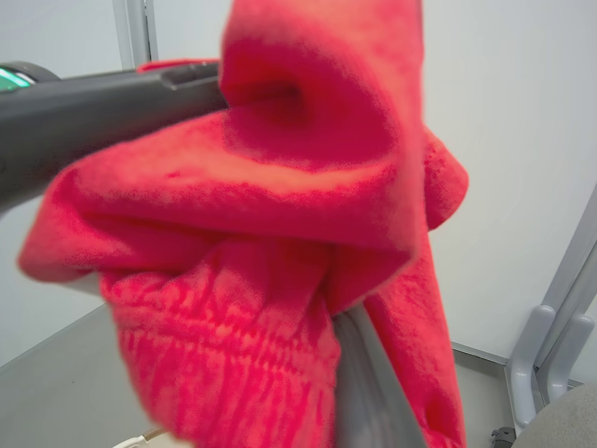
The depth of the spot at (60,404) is 23in.
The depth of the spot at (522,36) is 18in.
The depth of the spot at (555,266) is 22in.
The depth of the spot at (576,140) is 19in.
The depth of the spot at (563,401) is 14in.
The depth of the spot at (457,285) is 25in.
